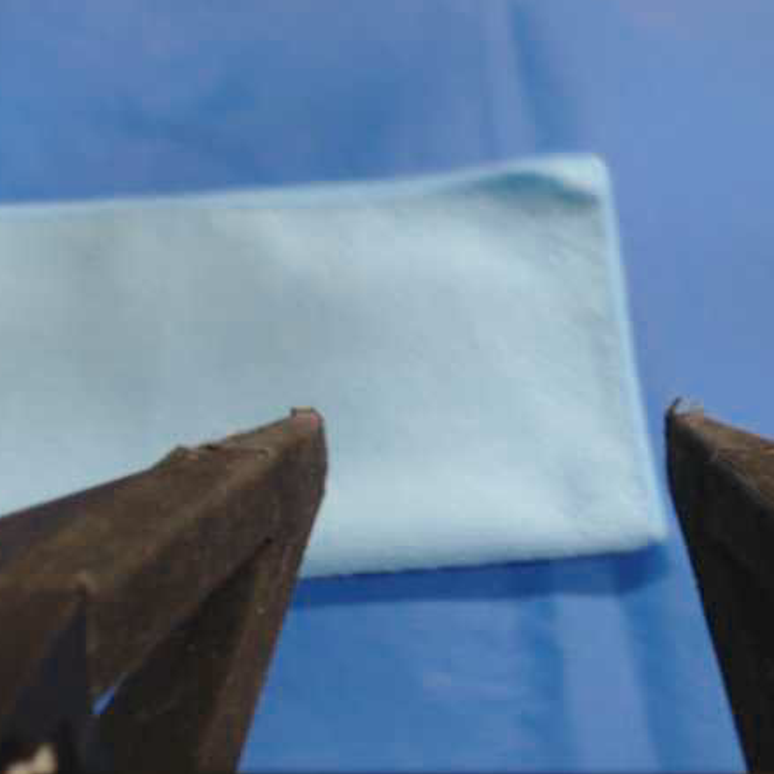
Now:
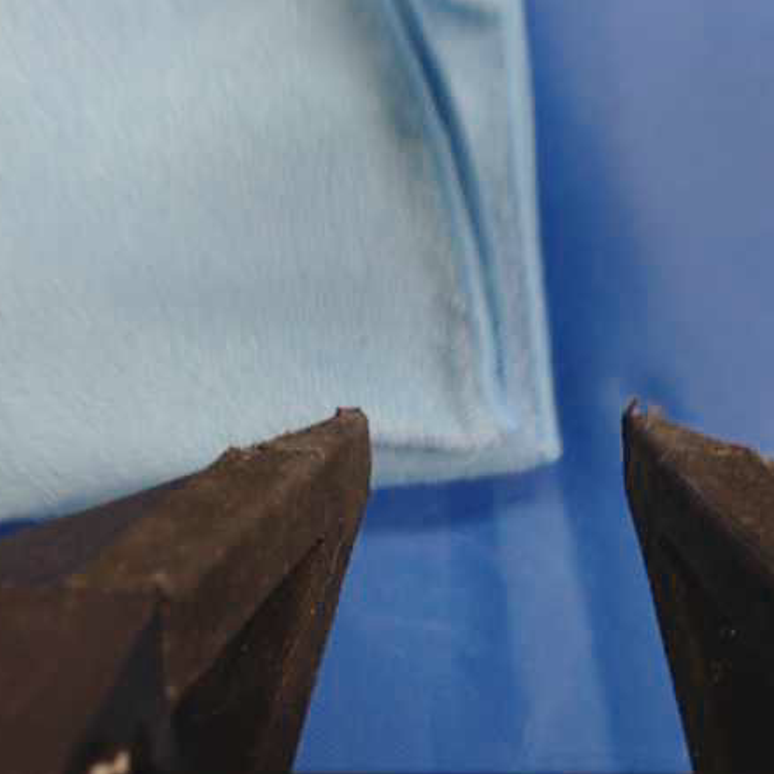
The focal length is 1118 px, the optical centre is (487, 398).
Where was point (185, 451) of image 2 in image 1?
hidden
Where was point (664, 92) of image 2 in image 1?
[732, 263]
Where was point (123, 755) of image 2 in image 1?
on the gripper
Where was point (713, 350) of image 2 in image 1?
hidden
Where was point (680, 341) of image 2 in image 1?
hidden
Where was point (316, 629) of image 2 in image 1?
on the gripper
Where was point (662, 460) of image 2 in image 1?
on the gripper
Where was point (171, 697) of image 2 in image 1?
on the gripper
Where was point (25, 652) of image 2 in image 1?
on the gripper
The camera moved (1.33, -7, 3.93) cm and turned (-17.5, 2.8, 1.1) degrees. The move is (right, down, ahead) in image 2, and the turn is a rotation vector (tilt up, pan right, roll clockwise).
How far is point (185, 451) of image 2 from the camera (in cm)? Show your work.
Same point in image 1: hidden, so can't triangulate
Depth ≈ 25.1 cm
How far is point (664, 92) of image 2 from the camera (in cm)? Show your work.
Same point in image 1: (732, 263)
Lens distortion: small
Corrected for the turn = (732, 263) rotated by (17.5, -2.8, -1.1) degrees = (688, -110)
Parallax in y = -110 - 92 = -202 px
Pixels from centre = -110 - 398 = -508 px
Depth = (focal length · move down - pixels from centre · move ahead) / parallax = (1118 · (-7) - (-508) · 3.93) / (-202) = (-7826 - (-1996.44)) / (-202) = -5829.56 / (-202) = 28.9 cm
